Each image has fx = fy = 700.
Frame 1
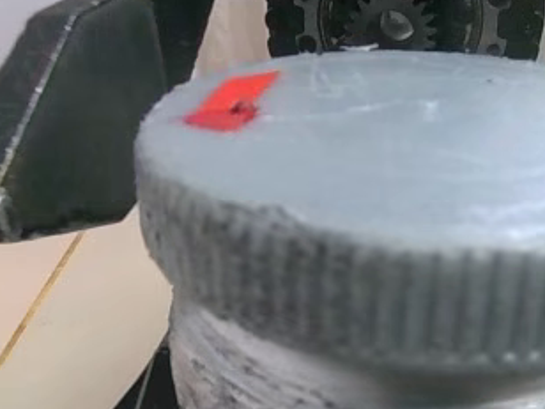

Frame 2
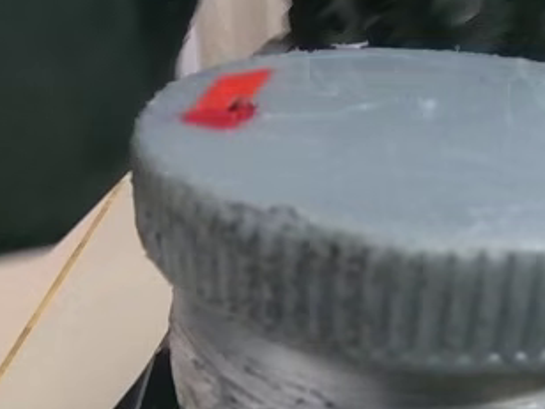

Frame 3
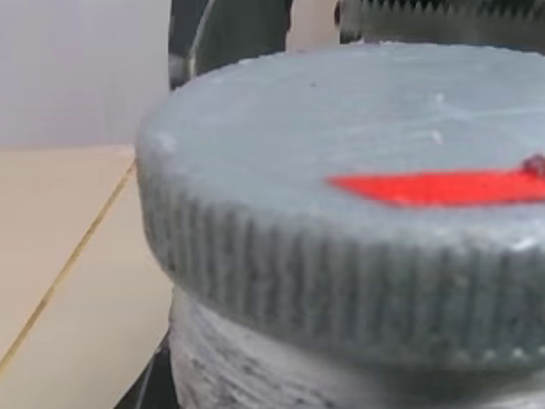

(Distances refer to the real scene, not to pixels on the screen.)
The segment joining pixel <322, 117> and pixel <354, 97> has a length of 5 millimeters.
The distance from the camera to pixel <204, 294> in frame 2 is 53 millimeters.
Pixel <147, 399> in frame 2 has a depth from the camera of 71 millimeters.
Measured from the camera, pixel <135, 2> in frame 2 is 79 millimeters away.
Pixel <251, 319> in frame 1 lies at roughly 53 millimeters from the camera.
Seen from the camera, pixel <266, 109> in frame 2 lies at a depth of 62 millimeters.
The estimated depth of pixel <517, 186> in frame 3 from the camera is 53 millimeters.
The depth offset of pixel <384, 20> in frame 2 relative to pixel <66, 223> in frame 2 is 22 millimeters.
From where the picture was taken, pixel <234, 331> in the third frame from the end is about 54 millimeters away.
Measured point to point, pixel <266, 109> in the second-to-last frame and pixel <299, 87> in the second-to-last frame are 5 millimeters apart.
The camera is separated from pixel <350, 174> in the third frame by 55 millimeters.
